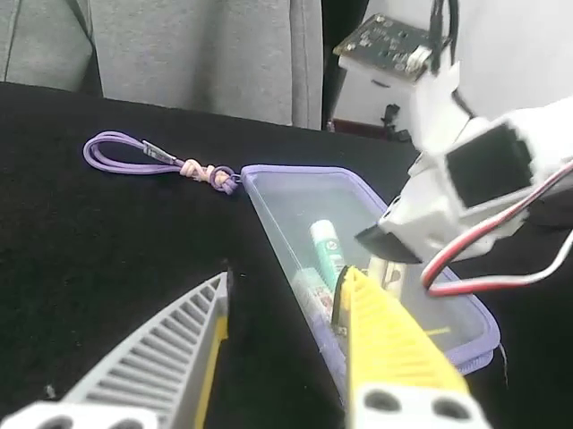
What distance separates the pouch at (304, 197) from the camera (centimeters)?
39.1 cm
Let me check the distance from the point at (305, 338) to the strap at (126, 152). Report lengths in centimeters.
24.9 cm
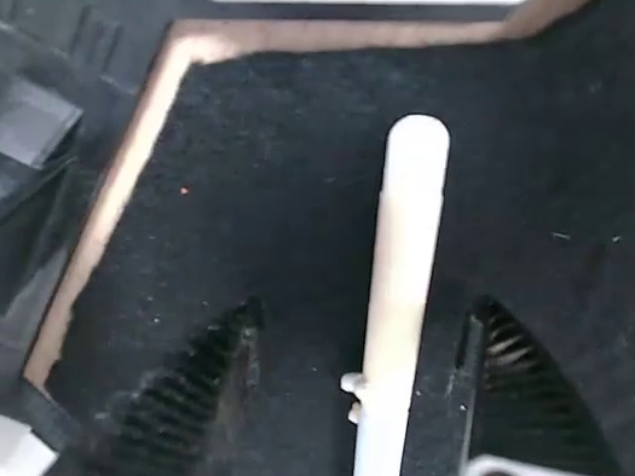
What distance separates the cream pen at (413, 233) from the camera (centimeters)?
12.0 cm
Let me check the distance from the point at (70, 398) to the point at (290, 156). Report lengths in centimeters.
9.3 cm
